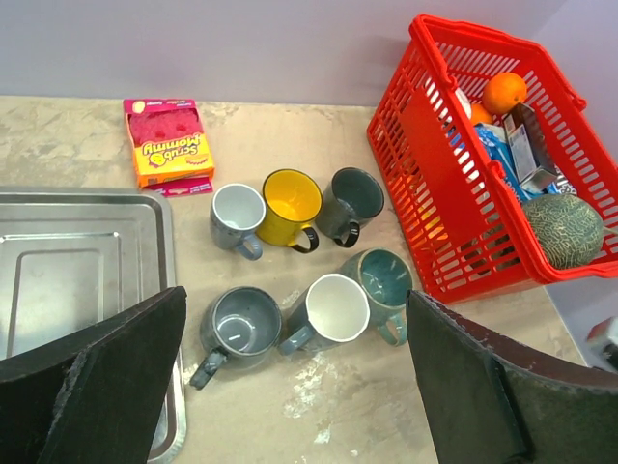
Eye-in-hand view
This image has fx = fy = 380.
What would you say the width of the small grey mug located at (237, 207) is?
6.3 cm
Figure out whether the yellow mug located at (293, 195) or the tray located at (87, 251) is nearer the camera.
the tray
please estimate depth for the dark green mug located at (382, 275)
59.1 cm
